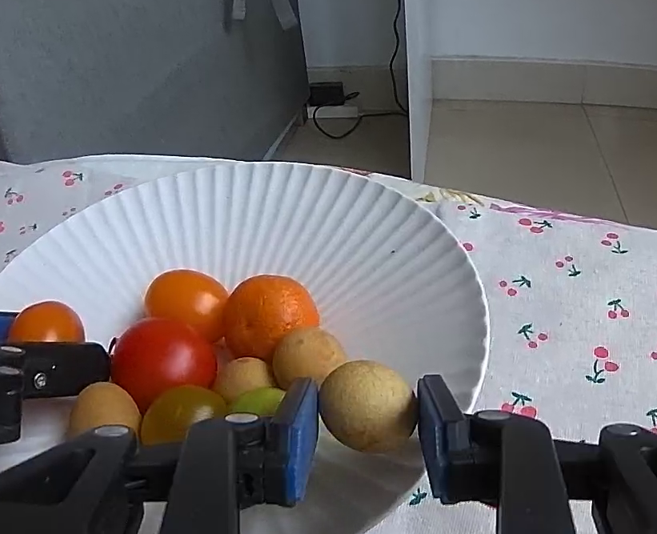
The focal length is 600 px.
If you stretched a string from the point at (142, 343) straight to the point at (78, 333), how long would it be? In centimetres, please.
Somewhere around 2.6 centimetres.

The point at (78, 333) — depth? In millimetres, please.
204 millimetres or so.

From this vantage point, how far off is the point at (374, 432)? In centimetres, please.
It's 13.2 centimetres away.

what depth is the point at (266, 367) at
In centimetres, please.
I'd estimate 20.3 centimetres.

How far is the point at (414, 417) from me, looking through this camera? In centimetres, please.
I'd say 13.5 centimetres.

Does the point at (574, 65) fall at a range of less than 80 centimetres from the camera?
Nope

